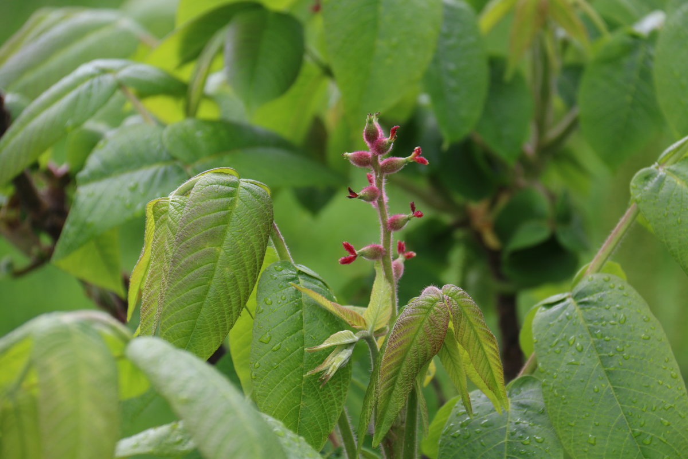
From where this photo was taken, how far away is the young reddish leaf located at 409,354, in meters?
0.511

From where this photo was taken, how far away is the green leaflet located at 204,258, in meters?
0.522

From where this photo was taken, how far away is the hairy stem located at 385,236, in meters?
0.548

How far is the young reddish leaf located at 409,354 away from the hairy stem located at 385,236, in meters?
0.071

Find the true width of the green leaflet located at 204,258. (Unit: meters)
0.057

